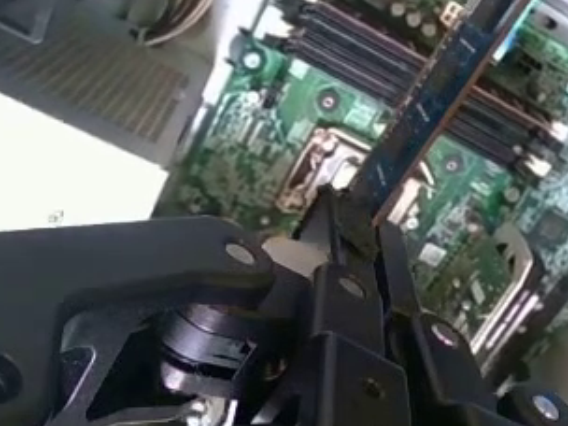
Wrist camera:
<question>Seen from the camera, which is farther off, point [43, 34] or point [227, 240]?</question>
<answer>point [43, 34]</answer>
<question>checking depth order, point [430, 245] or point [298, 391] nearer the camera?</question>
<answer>point [298, 391]</answer>
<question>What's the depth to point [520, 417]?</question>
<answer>approximately 0.106 metres</answer>
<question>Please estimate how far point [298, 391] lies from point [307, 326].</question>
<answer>approximately 0.015 metres</answer>
